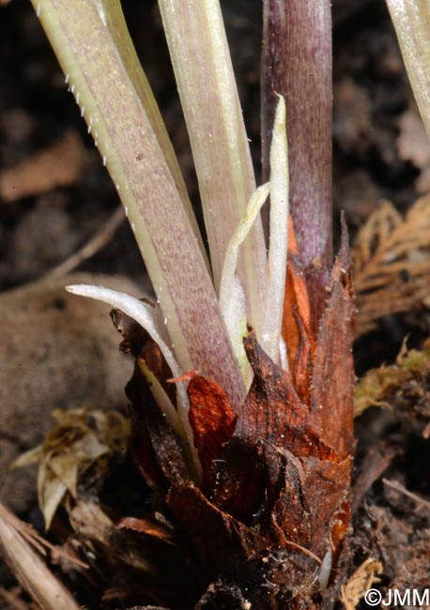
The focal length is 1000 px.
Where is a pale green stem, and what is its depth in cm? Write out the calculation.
Location: (277, 235)
Opposite edges: (273, 360), (281, 96)
Span in the image = sqrt((281 - 273)**2 + (360 - 96)**2) = 264 px
True span ~ 1.4 cm
Distance = focal length * true span / span in the image = 1000 * 1.4 / 264 = 5.3 cm
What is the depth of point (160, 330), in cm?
5.3
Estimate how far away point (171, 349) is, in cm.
5.4
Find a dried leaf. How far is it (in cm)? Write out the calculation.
Location: (336, 360)
Opposite edges: (334, 450), (344, 221)
Span in the image = sqrt((344 - 334)**2 + (450 - 221)**2) = 229 px
True span ~ 1.3 cm
Distance = focal length * true span / span in the image = 1000 * 1.3 / 229 = 5.7 cm
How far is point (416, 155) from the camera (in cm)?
9.1
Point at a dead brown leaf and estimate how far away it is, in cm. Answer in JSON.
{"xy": [73, 452], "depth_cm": 6.8}
